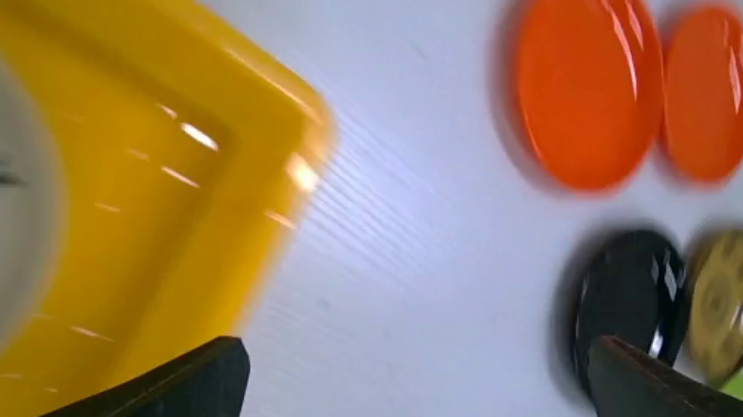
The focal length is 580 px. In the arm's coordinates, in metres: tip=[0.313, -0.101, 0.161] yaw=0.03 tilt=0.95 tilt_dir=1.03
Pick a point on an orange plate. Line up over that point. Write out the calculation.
Orange plate: pixel (589, 73)
Spot straight below the gripper: (231, 287)
Gap right in the picture: about 0.237 m
Gap up in the picture: about 0.124 m
Picture right, in the arm's axes = (cos(yaw), sin(yaw)) = (cos(0.03), sin(0.03)) = (1.000, 0.030)
Picture up, in the arm's axes = (-sin(yaw), cos(yaw)) = (-0.030, 1.000)
Move = gap right * picture right + gap up * picture up = 0.237 * (1.000, 0.030) + 0.124 * (-0.030, 1.000) = (0.233, 0.131) m
Goal = tip + move = (0.313, -0.101) + (0.233, 0.131) = (0.546, 0.030) m
Length of the move = sqrt(0.233^2 + 0.131^2) = 0.267 m
Already lined up (within 0.02 m)? 0.267 >= 0.02, so no
